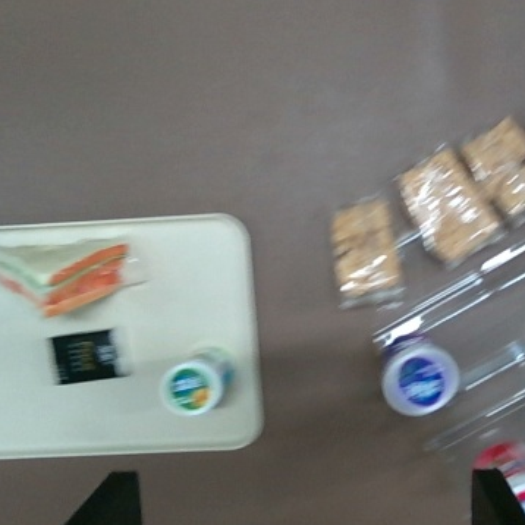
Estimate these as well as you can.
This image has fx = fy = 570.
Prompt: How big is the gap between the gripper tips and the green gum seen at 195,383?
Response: 42.1 centimeters

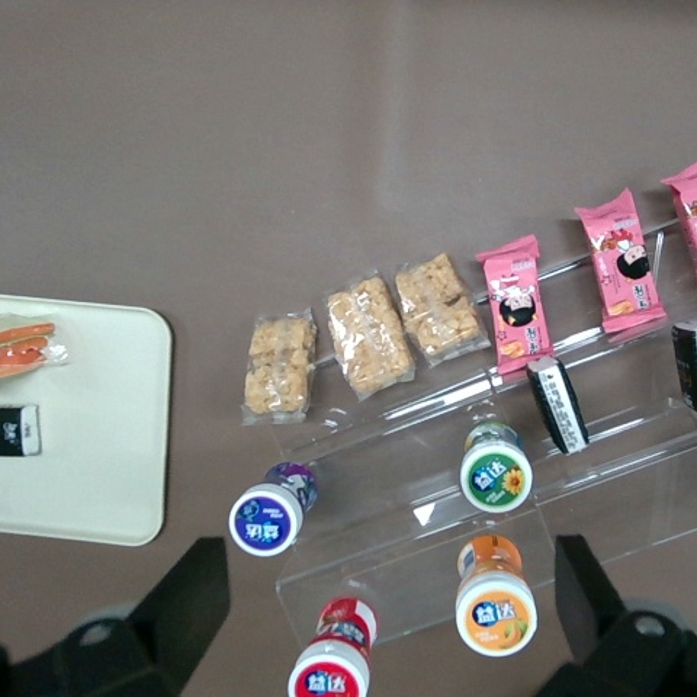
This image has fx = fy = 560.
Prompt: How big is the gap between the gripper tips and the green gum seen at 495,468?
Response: 28.8 centimeters

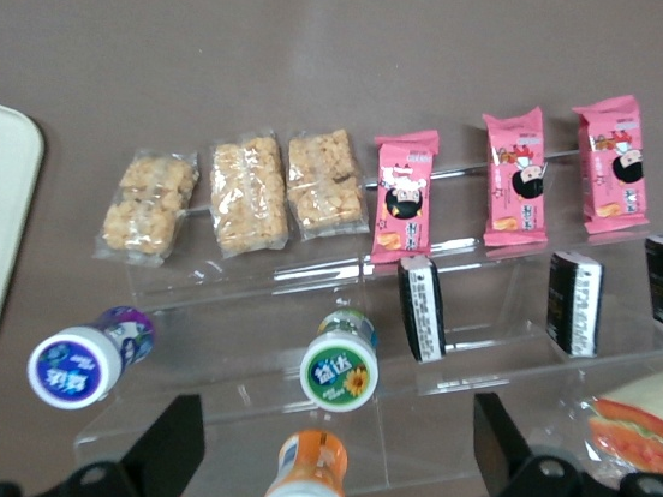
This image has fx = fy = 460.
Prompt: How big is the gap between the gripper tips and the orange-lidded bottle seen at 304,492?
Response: 15.6 centimeters

